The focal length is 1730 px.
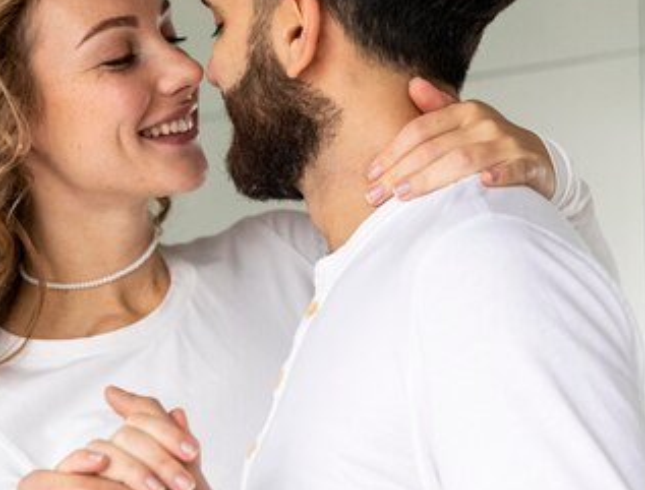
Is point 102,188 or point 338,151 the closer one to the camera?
point 338,151

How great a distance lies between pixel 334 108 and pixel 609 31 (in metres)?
1.79

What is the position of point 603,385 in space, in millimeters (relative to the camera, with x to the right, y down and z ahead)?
(200, 100, 1243)

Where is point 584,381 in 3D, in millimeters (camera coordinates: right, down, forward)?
(186, 97, 1236)

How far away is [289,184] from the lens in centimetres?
165

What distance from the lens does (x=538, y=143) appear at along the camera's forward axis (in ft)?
5.47

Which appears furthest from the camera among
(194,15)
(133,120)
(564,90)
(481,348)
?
(194,15)

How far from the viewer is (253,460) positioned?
1.51 metres

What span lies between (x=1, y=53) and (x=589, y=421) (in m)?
1.10

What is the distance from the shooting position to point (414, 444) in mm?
1327

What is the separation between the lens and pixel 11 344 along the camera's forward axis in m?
2.09

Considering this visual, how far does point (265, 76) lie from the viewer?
1.61 meters

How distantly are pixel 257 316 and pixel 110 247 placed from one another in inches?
7.9

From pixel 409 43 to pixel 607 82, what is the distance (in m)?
1.75

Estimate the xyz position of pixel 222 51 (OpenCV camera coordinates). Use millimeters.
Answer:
(-96, -185, 1663)

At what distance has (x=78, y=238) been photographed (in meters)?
2.14

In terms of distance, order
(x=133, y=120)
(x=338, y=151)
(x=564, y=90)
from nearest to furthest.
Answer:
1. (x=338, y=151)
2. (x=133, y=120)
3. (x=564, y=90)

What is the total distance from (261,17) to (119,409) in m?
0.41

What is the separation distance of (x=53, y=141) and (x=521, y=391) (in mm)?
1007

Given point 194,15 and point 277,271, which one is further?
point 194,15

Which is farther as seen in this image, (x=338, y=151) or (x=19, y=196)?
(x=19, y=196)

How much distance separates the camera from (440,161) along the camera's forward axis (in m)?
1.48

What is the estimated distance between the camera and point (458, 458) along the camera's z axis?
4.11 ft
